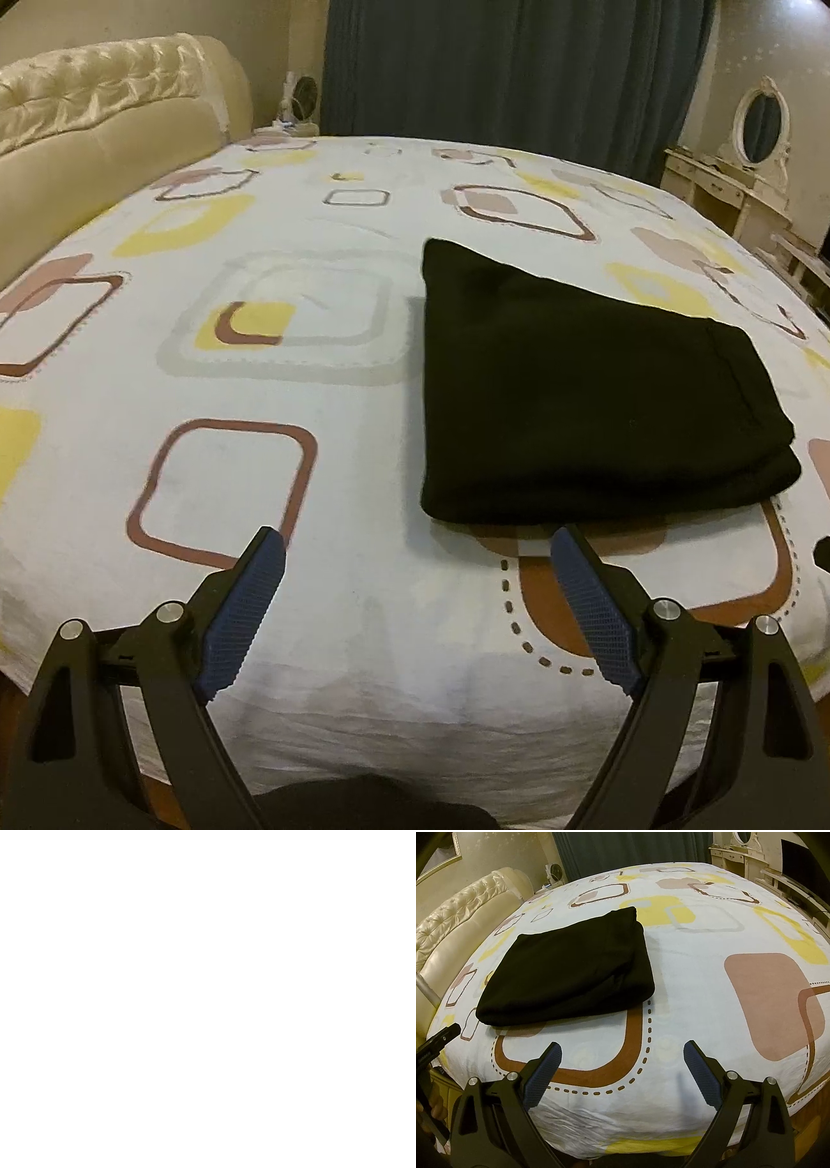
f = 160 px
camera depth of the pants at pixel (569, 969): 19 cm
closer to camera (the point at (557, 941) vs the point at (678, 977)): the point at (678, 977)
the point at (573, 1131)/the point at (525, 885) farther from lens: the point at (525, 885)
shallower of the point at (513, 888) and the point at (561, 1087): the point at (561, 1087)
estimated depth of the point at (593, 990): 17 cm
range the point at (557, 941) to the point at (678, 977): 21 cm
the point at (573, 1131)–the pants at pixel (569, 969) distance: 19 cm
